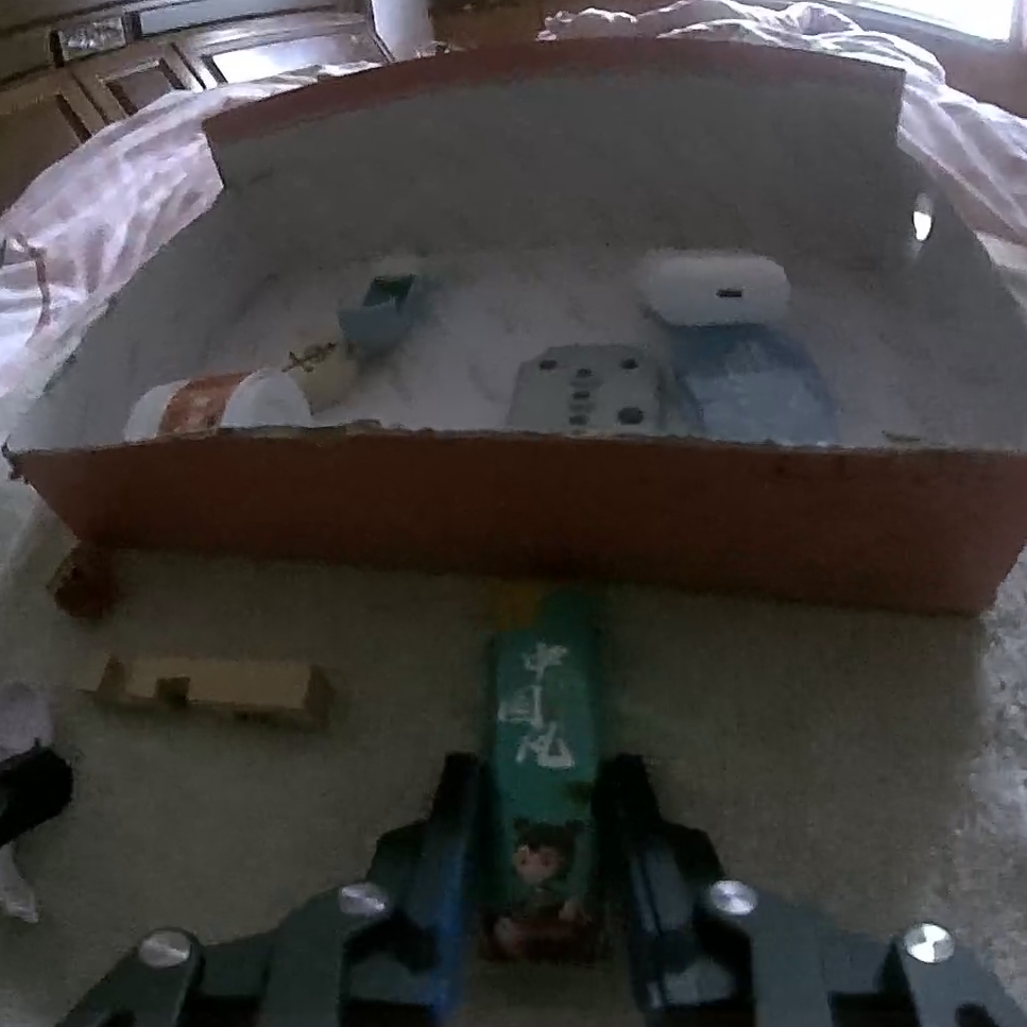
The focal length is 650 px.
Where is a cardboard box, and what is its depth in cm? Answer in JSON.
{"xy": [532, 529], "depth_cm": 13.2}
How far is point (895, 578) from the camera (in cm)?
12.5
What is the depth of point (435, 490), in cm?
12.5
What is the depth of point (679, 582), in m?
0.139
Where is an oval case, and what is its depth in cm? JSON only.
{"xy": [713, 285], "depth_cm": 15.8}
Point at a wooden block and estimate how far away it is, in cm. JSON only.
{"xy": [214, 696], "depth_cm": 13.5}
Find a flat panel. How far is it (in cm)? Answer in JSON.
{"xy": [587, 391], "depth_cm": 17.2}
